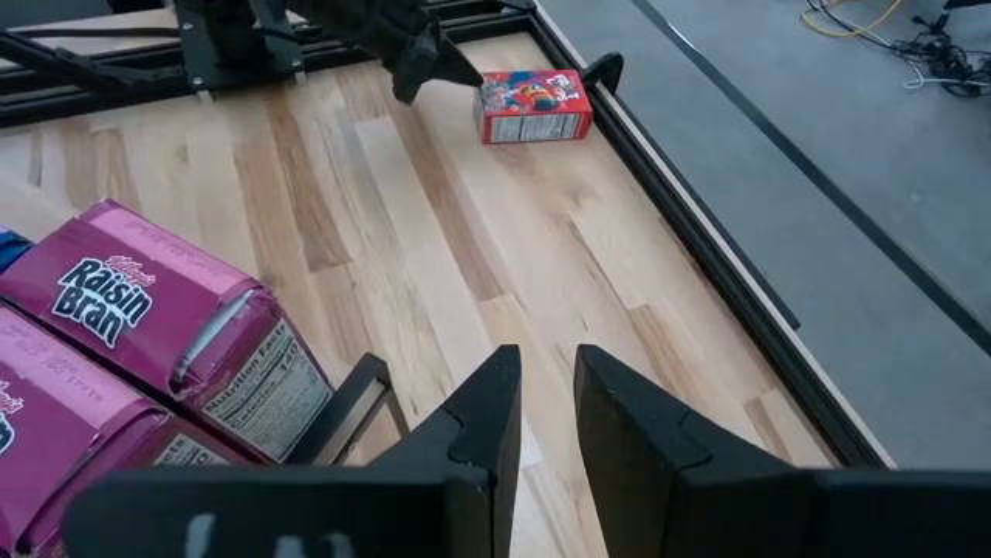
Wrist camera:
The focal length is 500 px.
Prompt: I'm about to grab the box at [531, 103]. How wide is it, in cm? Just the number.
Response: 8.0

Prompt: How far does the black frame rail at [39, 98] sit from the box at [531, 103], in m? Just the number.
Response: 0.526

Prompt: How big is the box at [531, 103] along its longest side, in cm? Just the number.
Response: 12.7

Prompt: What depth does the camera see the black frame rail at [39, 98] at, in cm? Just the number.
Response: 52.8

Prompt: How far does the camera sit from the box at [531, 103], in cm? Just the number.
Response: 55.8

